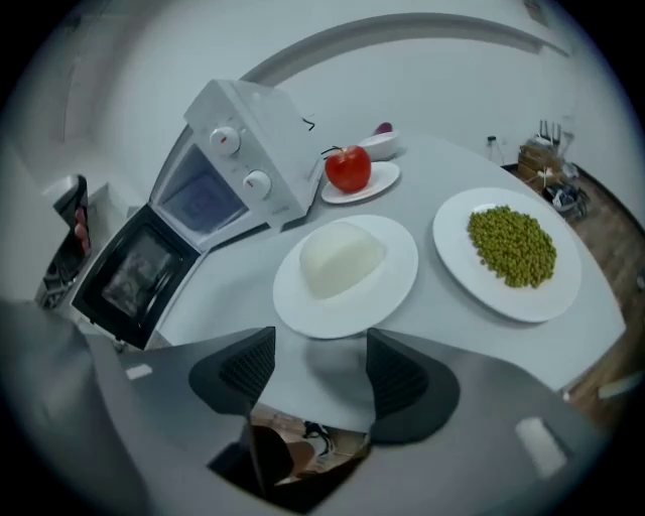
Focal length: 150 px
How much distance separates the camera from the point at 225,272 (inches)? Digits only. 11.5
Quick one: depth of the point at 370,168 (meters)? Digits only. 0.235
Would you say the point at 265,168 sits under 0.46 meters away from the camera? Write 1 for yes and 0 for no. 1
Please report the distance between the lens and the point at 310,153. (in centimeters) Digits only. 32.4
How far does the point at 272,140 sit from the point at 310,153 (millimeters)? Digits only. 161
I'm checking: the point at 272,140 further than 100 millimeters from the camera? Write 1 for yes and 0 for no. 1
